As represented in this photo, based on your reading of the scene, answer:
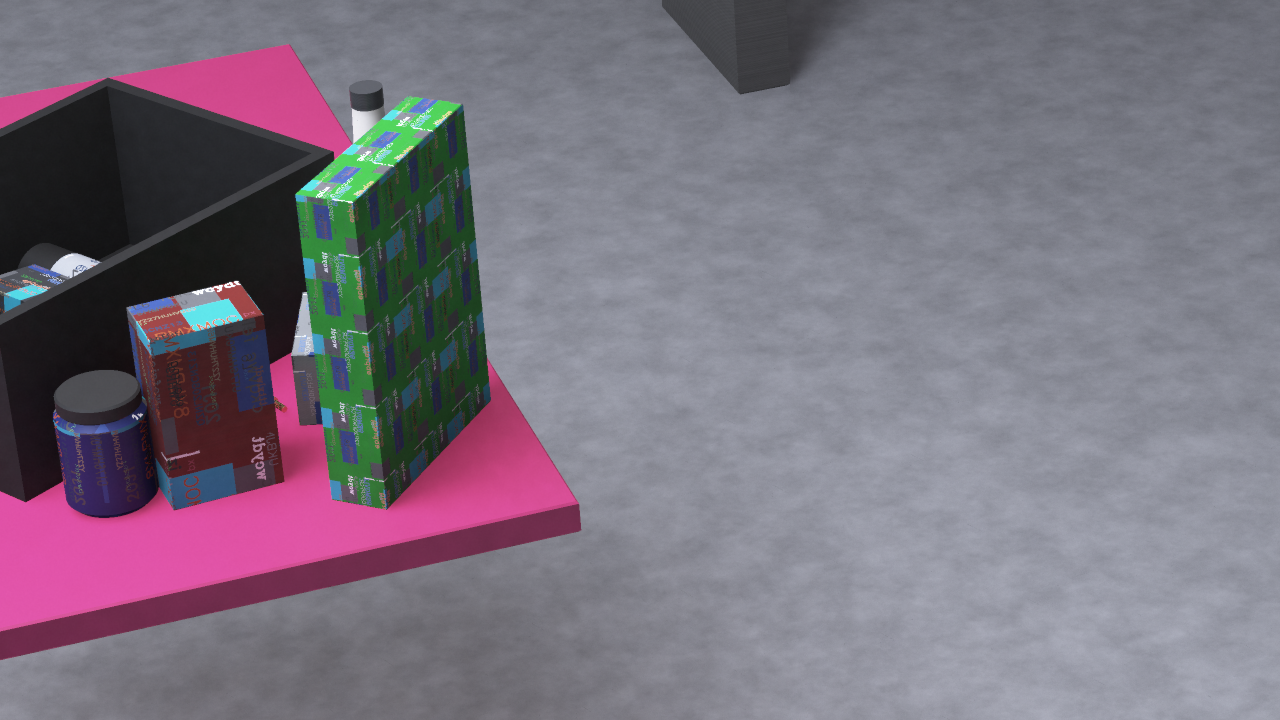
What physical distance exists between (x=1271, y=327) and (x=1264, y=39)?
986 mm

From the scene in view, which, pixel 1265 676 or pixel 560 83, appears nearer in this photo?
pixel 1265 676

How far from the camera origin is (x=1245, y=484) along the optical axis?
4787 millimetres

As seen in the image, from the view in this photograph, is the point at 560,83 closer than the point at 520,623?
No

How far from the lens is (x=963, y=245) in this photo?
5.432 m

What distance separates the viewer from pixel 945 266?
17.640ft

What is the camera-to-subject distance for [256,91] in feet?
12.736

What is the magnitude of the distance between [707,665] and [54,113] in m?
1.354

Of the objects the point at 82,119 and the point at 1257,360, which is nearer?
the point at 82,119

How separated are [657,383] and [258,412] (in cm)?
203.2

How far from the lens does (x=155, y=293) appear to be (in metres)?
3.210

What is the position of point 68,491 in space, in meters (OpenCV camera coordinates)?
(-0.482, 0.111, 3.126)

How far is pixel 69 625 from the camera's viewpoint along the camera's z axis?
300.0cm

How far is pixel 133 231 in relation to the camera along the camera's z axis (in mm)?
3564

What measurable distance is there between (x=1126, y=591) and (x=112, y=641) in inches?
49.67

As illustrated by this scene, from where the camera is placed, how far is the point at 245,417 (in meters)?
3.117

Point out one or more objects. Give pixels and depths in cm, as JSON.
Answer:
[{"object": "jar", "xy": [105, 444], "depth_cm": 308.6}]

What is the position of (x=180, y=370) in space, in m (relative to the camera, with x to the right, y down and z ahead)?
(-0.381, 0.009, 3.074)
